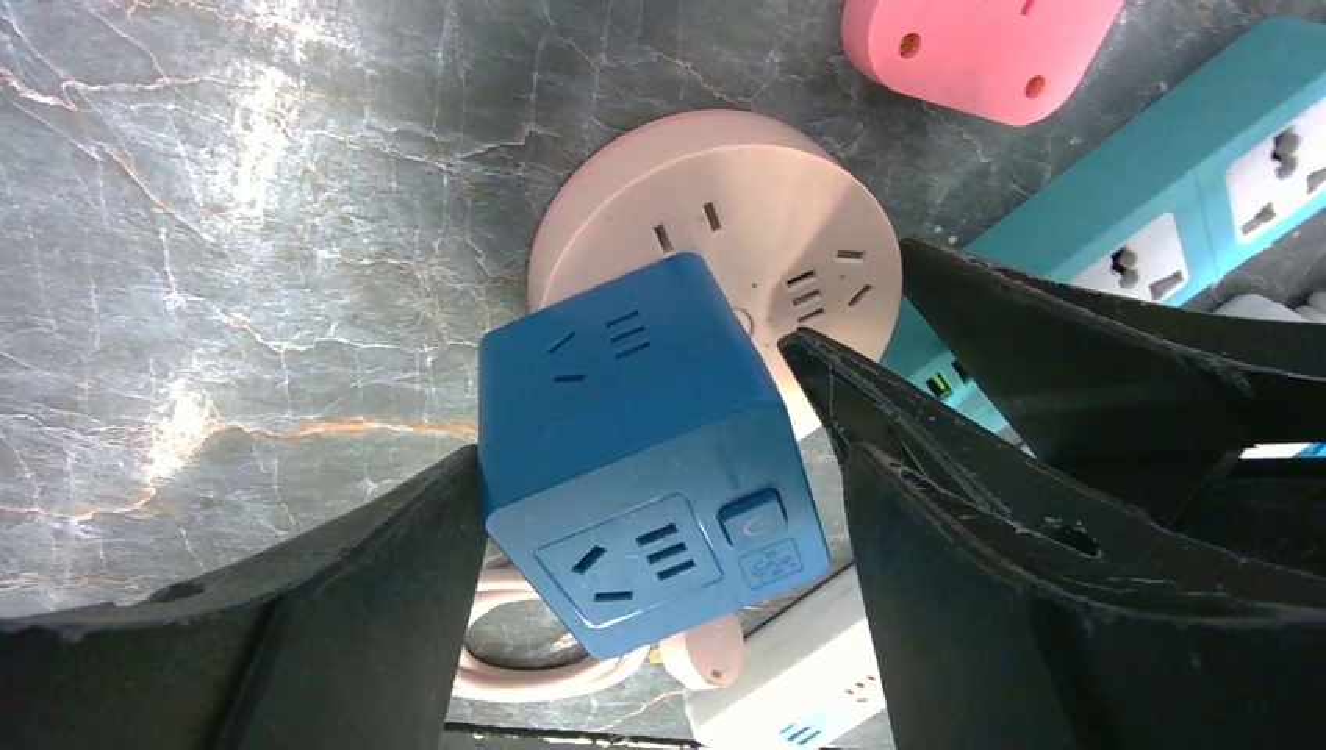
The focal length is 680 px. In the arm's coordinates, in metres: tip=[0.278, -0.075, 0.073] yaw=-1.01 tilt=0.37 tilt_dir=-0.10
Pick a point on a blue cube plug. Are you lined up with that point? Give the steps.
Blue cube plug: pixel (651, 507)
Spot straight below the gripper: (664, 461)
Gap right in the picture ≈ -0.008 m
Gap up in the picture ≈ 0.008 m, ignoring height (the point only appears below the landing spot because of the viewpoint)
Picture right, in the arm's axes = (cos(yaw), sin(yaw)) = (cos(-1.01), sin(-1.01)) = (0.532, -0.847)
Picture up, in the arm's axes = (-sin(yaw), cos(yaw)) = (0.847, 0.532)
Move = gap right × picture right + gap up × picture up = -0.008 × (0.532, -0.847) + 0.008 × (0.847, 0.532) = (0.003, 0.011) m
New position = tip + move = (0.278, -0.075) + (0.003, 0.011) = (0.281, -0.064) m
Length of the move = √(0.003² + 0.011²) = 0.011 m
Lined up (within 0.02 m)? 0.011 < 0.02, so yes
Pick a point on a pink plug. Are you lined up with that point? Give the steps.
Pink plug: pixel (987, 58)
Spot straight below the gripper: (664, 461)
Gap right in the picture ≈ 0.094 m
Gap up in the picture ≈ 0.071 m
Picture right, in the arm's axes = (cos(yaw), sin(yaw)) = (cos(-1.01), sin(-1.01)) = (0.532, -0.847)
Picture up, in the arm's axes = (-sin(yaw), cos(yaw)) = (0.847, 0.532)
Move = gap right × picture right + gap up × picture up = 0.094 × (0.532, -0.847) + 0.071 × (0.847, 0.532) = (0.110, -0.042) m
New position = tip + move = (0.278, -0.075) + (0.110, -0.042) = (0.388, -0.117) m
Length of the move = √(0.110² + (-0.042)²) = 0.118 m
Lined up (within 0.02 m)? 0.118 ≥ 0.02, so no
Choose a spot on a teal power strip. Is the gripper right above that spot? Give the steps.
Teal power strip: pixel (1222, 147)
Spot straight below the gripper: (664, 461)
Gap right in the picture ≈ 0.164 m
Gap up in the picture ≈ 0.048 m
Picture right, in the arm's axes = (cos(yaw), sin(yaw)) = (cos(-1.01), sin(-1.01)) = (0.532, -0.847)
Picture up, in the arm's axes = (-sin(yaw), cos(yaw)) = (0.847, 0.532)
Move = gap right × picture right + gap up × picture up = 0.164 × (0.532, -0.847) + 0.048 × (0.847, 0.532) = (0.128, -0.113) m
New position = tip + move = (0.278, -0.075) + (0.128, -0.113) = (0.406, -0.188) m
Length of the move = √(0.128² + (-0.113)²) = 0.171 m
Lined up (within 0.02 m)? 0.171 ≥ 0.02, so no
